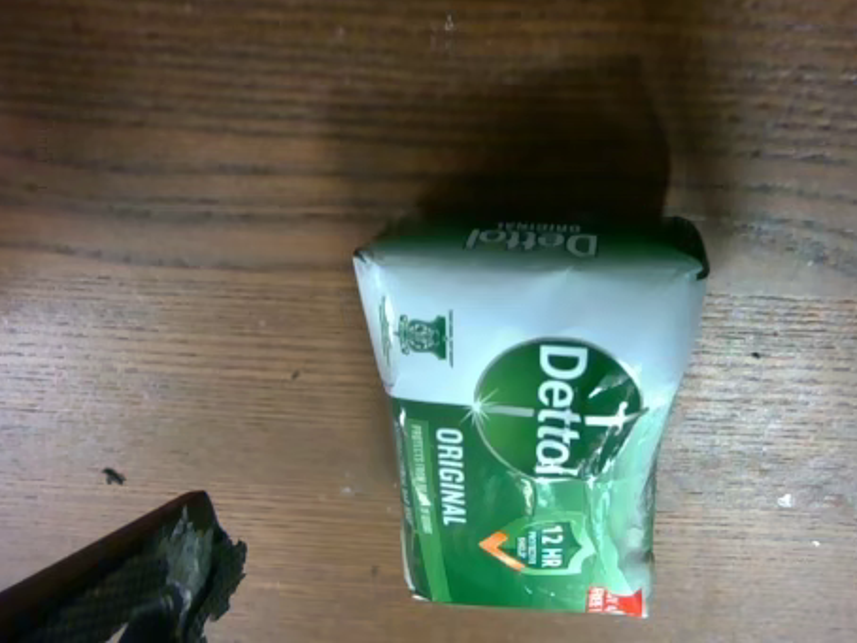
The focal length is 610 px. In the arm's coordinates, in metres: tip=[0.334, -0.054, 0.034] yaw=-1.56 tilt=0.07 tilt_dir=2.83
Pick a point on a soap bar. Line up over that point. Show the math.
Soap bar: at (535, 315)
Spot straight below the gripper: (516, 470)
Error right in the image: about 0.002 m
Error up in the image: about 0.029 m
Image right, in the arm's axes = (cos(yaw), sin(yaw)) = (cos(-1.56), sin(-1.56)) = (0.011, -1.000)
Image up, in the arm's axes = (-sin(yaw), cos(yaw)) = (1.000, 0.011)
Move = error right * image right + error up * image up = 0.002 * (0.011, -1.000) + 0.029 * (1.000, 0.011) = (0.029, -0.002) m
New position = tip + move = (0.334, -0.054) + (0.029, -0.002) = (0.363, -0.056) m
Length of the move = sqrt(0.029^2 + (-0.002)^2) = 0.029 m
Lined up before moving (within 0.02 m)? 0.029 >= 0.02, so no
